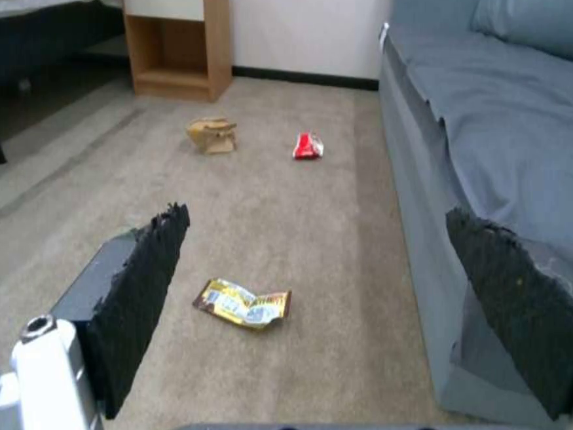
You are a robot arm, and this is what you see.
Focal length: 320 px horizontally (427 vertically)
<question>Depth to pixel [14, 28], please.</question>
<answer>~1066 mm</answer>
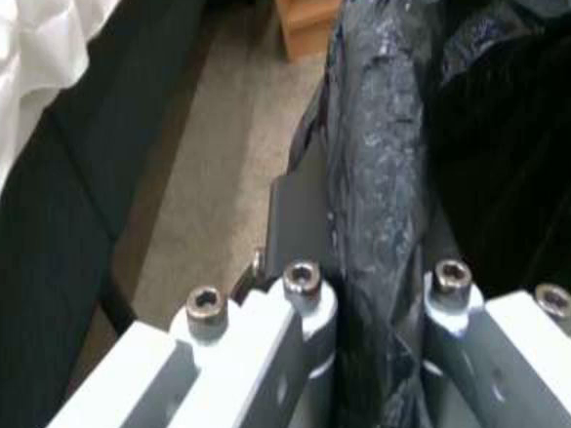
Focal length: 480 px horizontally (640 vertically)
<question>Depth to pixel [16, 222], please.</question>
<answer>~347 mm</answer>
